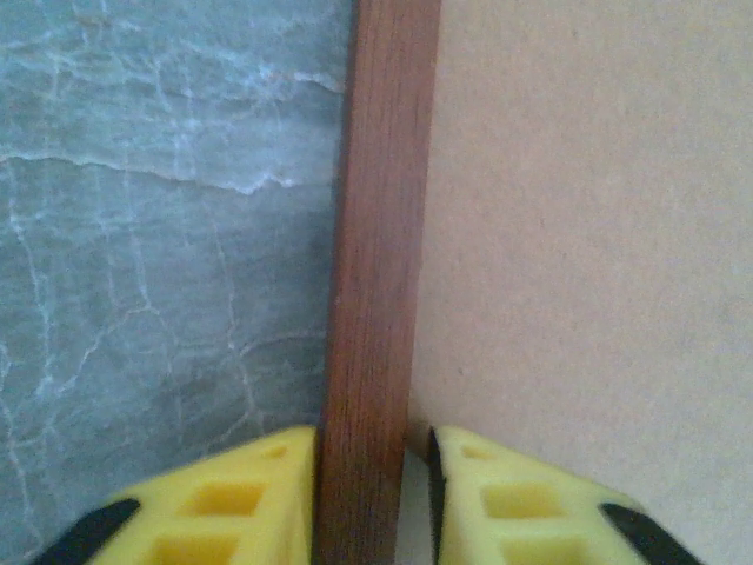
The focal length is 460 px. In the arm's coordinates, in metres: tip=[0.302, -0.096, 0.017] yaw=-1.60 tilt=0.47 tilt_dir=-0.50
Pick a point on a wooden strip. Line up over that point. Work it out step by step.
Wooden strip: pixel (393, 50)
Spot straight below the gripper: (376, 454)
Gap right in the image ≈ 0.003 m
Gap up in the image ≈ 0.077 m
Image right, in the arm's axes = (cos(yaw), sin(yaw)) = (cos(-1.60), sin(-1.60)) = (-0.029, -1.000)
Image up, in the arm's axes = (-sin(yaw), cos(yaw)) = (1.000, -0.029)
Move = gap right × image right + gap up × image up = 0.003 × (-0.029, -1.000) + 0.077 × (1.000, -0.029) = (0.077, -0.005) m
Target = tip + move = (0.302, -0.096) + (0.077, -0.005) = (0.379, -0.101) m
Length of the move = √(0.077² + (-0.005)²) = 0.077 m
Lined up to begin with (within 0.02 m)? 0.077 ≥ 0.02, so no
